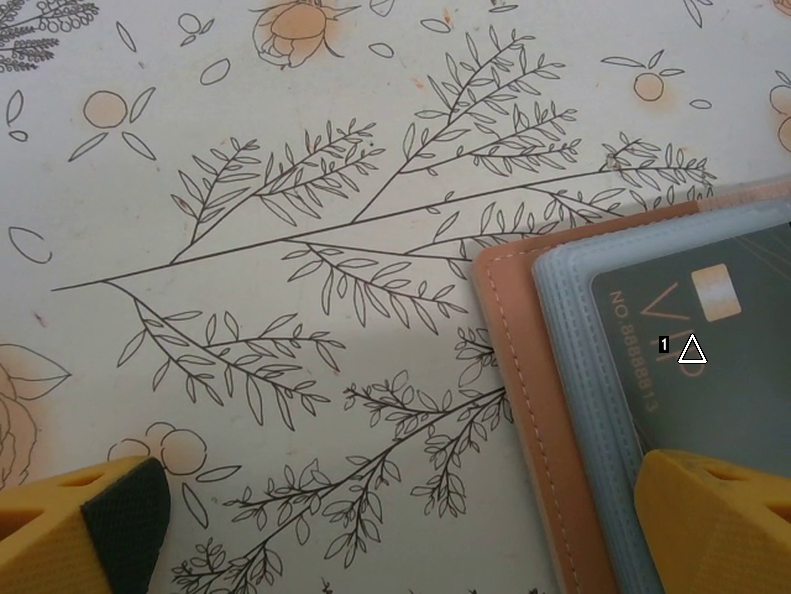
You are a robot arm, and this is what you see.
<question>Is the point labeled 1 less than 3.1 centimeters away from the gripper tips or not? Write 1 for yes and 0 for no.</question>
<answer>0</answer>
